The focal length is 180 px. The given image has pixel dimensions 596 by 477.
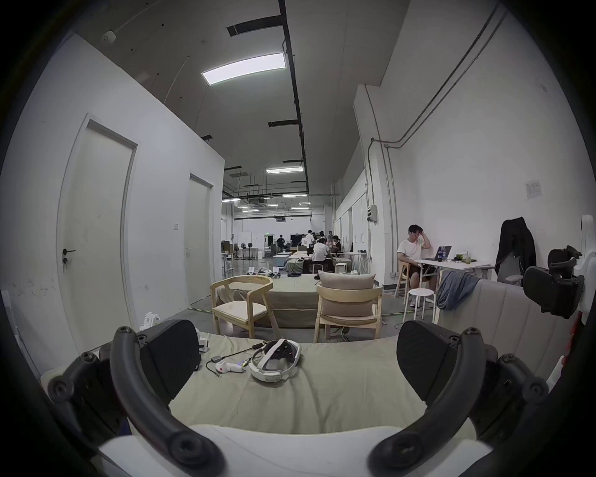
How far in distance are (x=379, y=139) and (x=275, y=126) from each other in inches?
154.24

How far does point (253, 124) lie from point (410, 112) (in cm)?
503.1

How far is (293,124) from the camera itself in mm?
5495

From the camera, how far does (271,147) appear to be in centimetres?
707.8

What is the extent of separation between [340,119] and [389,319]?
6174 mm

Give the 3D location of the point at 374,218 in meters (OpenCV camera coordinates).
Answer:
(1.749, -0.467, 3.777)

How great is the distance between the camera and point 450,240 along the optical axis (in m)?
2.047

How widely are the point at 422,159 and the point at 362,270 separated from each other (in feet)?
11.022

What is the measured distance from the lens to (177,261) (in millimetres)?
2299

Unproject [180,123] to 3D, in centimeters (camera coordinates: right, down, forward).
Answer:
(-191.0, -188.6, 205.0)

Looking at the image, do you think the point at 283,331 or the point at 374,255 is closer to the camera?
the point at 283,331

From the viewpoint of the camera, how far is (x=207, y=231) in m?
3.281

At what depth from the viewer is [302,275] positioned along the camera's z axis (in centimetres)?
305.0

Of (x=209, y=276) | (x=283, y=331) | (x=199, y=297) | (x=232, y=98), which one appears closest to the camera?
(x=283, y=331)

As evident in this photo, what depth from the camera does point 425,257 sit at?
2.807m

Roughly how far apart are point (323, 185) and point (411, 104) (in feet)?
21.818

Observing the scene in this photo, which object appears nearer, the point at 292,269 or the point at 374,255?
the point at 374,255

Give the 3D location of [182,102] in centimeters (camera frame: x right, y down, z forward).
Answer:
(-343.6, -405.8, 345.4)

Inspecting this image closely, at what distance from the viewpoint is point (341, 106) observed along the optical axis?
177.86 inches

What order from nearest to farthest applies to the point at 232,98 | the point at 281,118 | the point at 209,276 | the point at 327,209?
the point at 209,276
the point at 232,98
the point at 281,118
the point at 327,209

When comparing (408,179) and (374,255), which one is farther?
(374,255)

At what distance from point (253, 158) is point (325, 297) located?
831.0cm

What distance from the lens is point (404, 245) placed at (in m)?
2.838
